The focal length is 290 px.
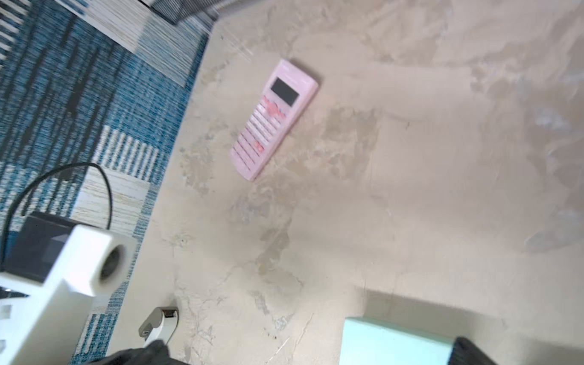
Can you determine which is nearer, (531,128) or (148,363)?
(148,363)

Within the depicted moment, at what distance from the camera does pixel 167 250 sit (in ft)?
1.608

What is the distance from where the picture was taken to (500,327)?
203 mm

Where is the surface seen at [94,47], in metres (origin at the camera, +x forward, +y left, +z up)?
(0.548, 0.351, 0.224)

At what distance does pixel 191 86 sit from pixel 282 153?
39.2cm

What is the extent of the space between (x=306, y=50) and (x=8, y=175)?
497mm

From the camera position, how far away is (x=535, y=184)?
0.729ft

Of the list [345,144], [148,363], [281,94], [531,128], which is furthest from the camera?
[281,94]

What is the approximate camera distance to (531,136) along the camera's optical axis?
236 millimetres

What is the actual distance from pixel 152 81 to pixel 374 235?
558 millimetres

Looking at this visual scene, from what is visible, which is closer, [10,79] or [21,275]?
[21,275]

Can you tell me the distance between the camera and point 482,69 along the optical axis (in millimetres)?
281

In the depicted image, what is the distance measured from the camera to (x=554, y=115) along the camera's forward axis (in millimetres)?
231

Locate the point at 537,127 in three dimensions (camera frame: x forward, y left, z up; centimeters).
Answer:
(23.6, -20.9, 4.3)

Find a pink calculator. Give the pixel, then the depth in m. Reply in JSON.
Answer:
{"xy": [275, 116], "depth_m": 0.405}

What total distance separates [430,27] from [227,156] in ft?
1.076

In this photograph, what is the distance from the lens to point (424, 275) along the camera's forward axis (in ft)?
0.809

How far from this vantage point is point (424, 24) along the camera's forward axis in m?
0.340
